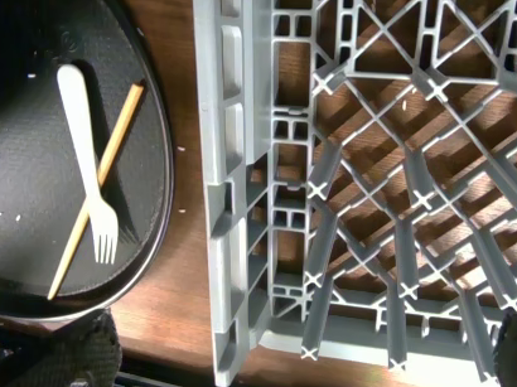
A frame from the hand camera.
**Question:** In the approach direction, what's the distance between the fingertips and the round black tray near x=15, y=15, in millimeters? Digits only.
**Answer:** 254

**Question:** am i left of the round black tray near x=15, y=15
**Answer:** no

